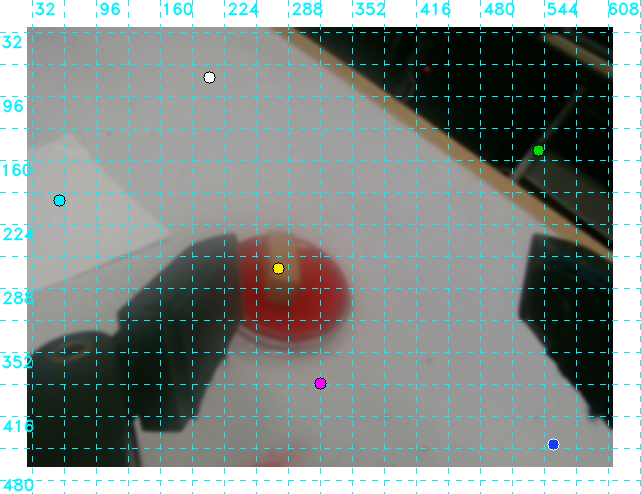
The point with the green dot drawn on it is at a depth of 150.2 cm.
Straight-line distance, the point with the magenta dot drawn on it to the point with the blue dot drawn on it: 14.6 cm.
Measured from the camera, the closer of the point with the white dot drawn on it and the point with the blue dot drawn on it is the point with the blue dot drawn on it.
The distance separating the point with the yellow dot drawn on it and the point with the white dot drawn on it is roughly 28.2 cm.
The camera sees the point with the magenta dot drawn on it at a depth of 20.9 cm.
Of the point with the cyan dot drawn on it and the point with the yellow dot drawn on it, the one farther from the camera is the point with the cyan dot drawn on it.
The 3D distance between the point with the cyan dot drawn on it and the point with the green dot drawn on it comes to 165.4 cm.
